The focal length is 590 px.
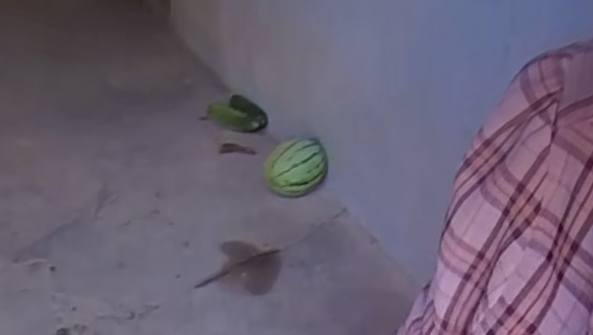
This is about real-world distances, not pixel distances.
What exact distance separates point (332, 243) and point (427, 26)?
51.5cm

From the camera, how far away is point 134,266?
123.5cm

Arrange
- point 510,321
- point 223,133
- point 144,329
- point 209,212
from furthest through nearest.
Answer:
point 223,133, point 209,212, point 144,329, point 510,321

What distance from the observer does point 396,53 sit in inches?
46.99

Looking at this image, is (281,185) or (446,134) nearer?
(446,134)

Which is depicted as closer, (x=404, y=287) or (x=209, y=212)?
(x=404, y=287)

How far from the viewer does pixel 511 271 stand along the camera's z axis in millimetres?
273

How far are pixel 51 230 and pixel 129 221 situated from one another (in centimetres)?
17.6

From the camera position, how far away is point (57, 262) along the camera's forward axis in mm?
1204

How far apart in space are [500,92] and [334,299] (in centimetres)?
59.0

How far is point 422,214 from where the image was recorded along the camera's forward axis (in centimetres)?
137.1

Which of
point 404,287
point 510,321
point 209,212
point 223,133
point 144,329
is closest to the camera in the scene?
point 510,321

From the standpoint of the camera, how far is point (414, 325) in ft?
1.30

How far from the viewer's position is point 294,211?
4.814ft

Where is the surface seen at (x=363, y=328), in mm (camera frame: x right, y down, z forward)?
(123, 296, 1086)

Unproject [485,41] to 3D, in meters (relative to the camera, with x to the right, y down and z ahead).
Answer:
(0.397, -0.265, 1.236)

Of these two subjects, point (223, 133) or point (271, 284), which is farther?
point (223, 133)

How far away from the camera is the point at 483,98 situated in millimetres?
1325

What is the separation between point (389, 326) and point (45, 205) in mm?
897

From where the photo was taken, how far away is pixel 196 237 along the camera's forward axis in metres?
1.36

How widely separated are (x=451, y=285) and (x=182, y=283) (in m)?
0.97

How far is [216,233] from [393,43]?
1.935ft

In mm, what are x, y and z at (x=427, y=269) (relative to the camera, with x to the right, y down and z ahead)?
(277, 215, 1242)
